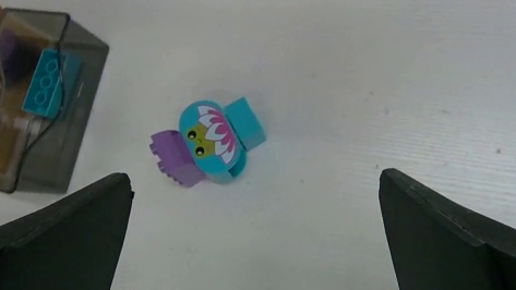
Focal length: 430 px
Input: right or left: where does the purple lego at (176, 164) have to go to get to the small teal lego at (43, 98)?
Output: Left
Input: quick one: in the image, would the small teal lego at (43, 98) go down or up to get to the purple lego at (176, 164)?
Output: Down
